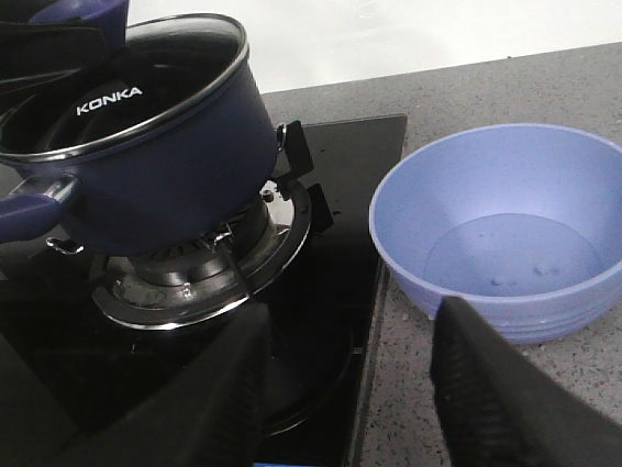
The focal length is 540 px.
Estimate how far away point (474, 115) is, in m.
0.51
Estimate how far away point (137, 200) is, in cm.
31.1
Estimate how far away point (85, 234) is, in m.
0.33
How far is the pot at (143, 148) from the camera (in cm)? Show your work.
Real span ≈ 11.6 cm
Edge pixels: (100, 64), (157, 249)
Span in pixels = √((157 − 100)² + (249 − 64)²) = 194 px
Depth = focal length × real span / span in pixels = 540 × 11.6 / 194 = 32.3 cm
